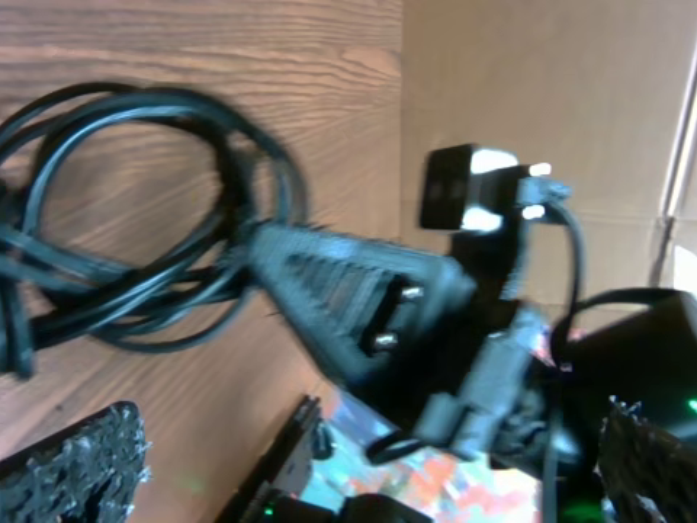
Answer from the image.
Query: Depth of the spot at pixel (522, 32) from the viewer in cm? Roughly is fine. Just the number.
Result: 68
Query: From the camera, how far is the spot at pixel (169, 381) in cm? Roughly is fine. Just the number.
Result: 33
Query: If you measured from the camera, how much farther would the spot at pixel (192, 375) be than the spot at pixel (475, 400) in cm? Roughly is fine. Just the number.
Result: 19
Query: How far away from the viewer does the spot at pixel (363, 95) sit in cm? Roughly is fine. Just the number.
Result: 62
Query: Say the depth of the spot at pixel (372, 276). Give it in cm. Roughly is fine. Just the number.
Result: 19
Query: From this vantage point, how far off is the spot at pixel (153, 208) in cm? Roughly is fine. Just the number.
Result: 30
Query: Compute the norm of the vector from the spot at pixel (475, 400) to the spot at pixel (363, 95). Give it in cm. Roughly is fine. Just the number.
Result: 52
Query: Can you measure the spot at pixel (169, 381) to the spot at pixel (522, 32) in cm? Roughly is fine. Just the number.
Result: 67
